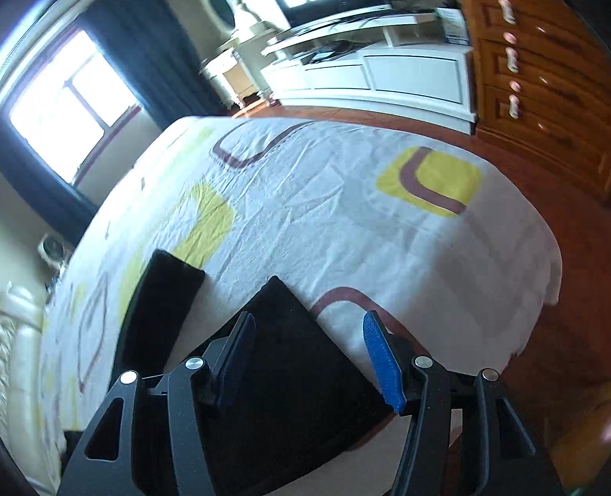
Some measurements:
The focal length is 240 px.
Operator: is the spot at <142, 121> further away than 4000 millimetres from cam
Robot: No.
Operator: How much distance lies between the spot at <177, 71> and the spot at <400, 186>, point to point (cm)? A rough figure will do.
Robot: Roughly 318 centimetres in a straight line.
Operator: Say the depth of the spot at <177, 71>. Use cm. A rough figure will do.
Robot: Around 198 centimetres.
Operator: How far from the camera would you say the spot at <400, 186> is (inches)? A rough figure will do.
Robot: 8 inches, roughly.
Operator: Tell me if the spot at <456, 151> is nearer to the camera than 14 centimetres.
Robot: No.
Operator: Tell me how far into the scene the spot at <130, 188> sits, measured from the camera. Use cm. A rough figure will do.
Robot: Around 80 centimetres.
